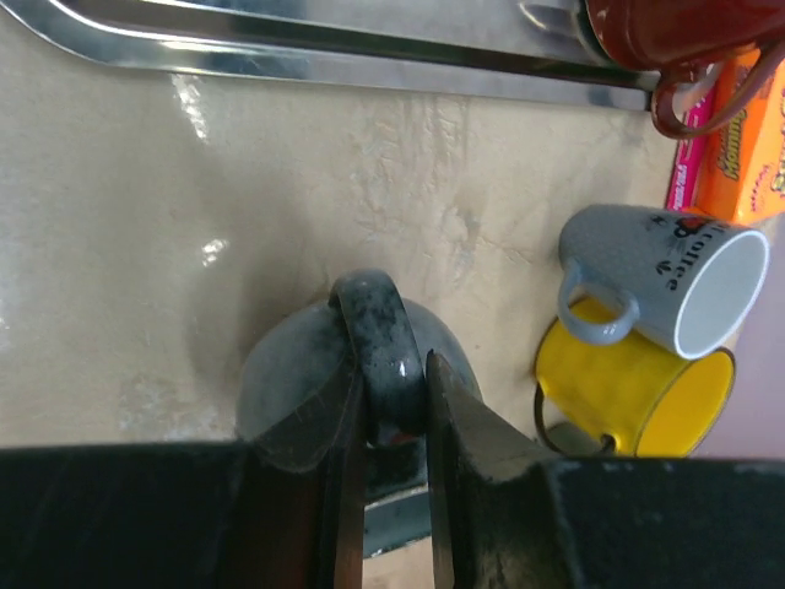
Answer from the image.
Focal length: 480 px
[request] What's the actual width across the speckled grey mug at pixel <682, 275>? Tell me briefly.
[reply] About 2.5 inches.
